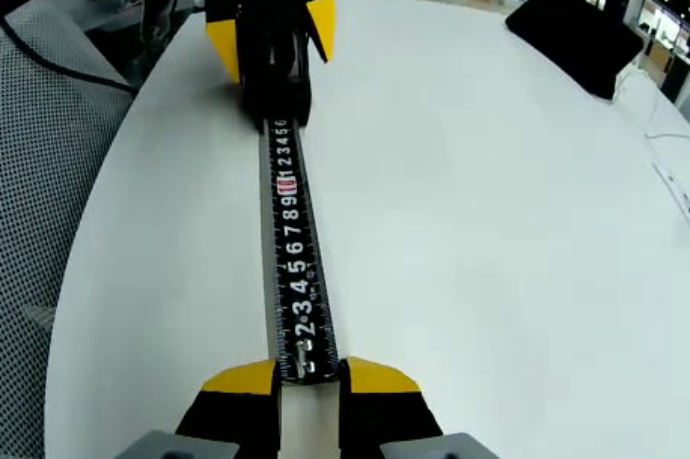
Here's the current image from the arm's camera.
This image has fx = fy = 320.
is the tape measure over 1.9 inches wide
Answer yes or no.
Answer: No
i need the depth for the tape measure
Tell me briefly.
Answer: Roughly 4.6 inches.
